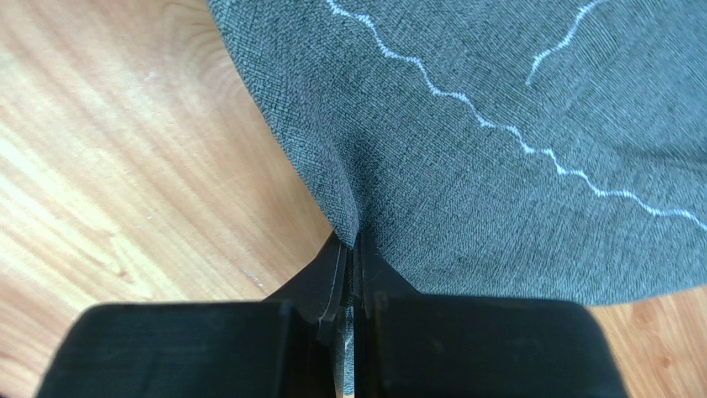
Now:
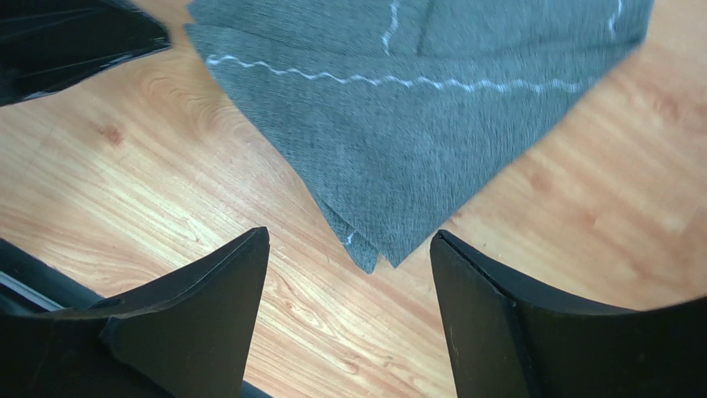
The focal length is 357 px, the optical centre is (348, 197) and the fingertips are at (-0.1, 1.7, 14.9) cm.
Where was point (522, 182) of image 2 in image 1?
[626, 309]
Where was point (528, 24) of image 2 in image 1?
out of view
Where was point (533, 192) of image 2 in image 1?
[629, 320]
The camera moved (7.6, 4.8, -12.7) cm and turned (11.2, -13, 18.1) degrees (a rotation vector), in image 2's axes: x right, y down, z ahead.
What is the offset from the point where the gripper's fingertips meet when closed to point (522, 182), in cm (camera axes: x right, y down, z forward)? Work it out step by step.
Same point in image 1: (626, 309)
Lens distortion: small
Corrected for the turn = (626, 309) rotated by (-11.2, 13, -18.1) degrees = (861, 290)
Shift in x = 861 - 522 = 339 px
Pixels from centre = 861 - 348 = 513 px
Depth = (focal length * move right - pixels from centre * move ahead) / shift = (357 * 7.6 - 513 * (-12.7)) / 339 = (2713.2 - (-6515.1)) / 339 = 9228.3 / 339 = 27.2 cm
Right of the camera = (x - centre x) * depth / focal length = (522 - 348) * 27.2 / 357 = 13.3 cm
Down from the camera = (y - centre y) * depth / focal length = (182 - 197) * 27.2 / 357 = -1.1 cm
From the fingertips = (right, down, depth) - fingertips = (13.3, -1.1, 27.2) - (-0.1, 1.7, 14.9) = (13.4, -2.8, 12.3) cm
Would closing now pinch that exact spot? no
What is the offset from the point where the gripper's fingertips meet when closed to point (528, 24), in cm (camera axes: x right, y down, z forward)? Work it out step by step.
Same point in image 1: out of view, so can't triangulate
Estimated depth: about 25.8 cm
Right of the camera: about 13.2 cm
Down from the camera: about -12.7 cm
From the fingertips = (right, down, depth) - fingertips = (13.2, -12.7, 25.8) - (-0.1, 1.7, 14.9) = (13.3, -14.4, 10.9) cm
Would closing now pinch that exact spot? no
